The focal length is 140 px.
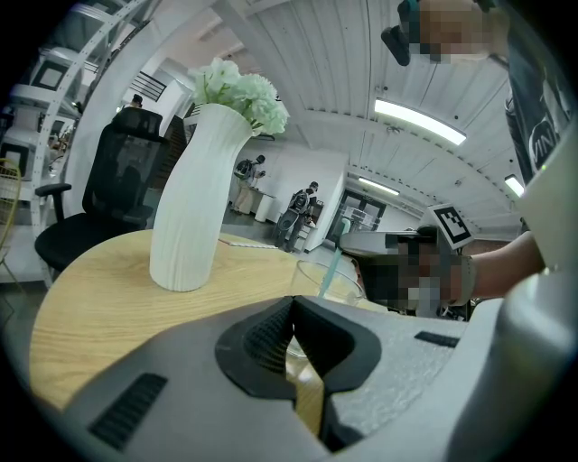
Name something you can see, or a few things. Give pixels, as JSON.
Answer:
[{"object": "clear cup", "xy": [330, 281]}]

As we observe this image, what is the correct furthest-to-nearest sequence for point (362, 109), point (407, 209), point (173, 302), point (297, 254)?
point (407, 209) > point (297, 254) > point (362, 109) > point (173, 302)

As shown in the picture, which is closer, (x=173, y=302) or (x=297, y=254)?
(x=173, y=302)

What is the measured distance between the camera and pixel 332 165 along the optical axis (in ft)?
10.900

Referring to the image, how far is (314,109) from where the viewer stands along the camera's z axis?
85.47 inches

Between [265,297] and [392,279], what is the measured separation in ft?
0.659

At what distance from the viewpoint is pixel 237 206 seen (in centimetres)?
367.3

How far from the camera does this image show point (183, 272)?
140 mm

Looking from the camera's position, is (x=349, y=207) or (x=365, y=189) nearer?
(x=365, y=189)

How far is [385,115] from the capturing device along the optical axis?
157.2 centimetres

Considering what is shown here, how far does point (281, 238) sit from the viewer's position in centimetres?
301.8

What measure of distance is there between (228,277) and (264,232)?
296.2 centimetres

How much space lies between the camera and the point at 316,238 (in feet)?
12.287

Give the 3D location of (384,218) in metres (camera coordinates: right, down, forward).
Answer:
(3.690, -0.389, 4.744)

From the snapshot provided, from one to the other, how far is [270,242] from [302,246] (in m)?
0.791

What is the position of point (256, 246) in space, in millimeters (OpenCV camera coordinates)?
(-114, 60, 442)

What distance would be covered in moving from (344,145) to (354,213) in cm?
285.3

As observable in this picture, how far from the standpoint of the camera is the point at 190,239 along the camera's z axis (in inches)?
5.49
